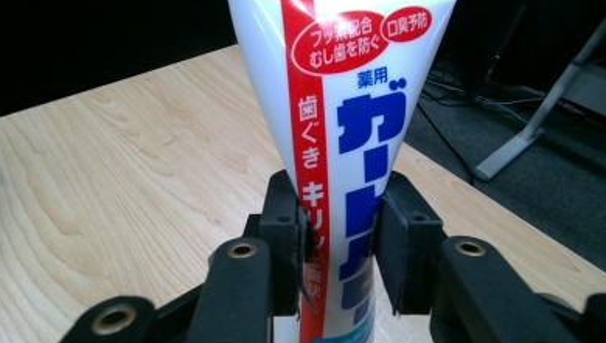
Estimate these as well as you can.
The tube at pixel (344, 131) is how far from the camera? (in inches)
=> 2.9 in from the camera.
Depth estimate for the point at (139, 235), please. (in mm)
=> The point at (139, 235) sits about 305 mm away.
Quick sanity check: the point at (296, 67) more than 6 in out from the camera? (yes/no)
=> no
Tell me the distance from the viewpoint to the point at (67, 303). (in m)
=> 0.261 m from the camera.
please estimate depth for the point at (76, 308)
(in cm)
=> 25.9 cm from the camera.
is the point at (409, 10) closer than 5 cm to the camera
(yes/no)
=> no
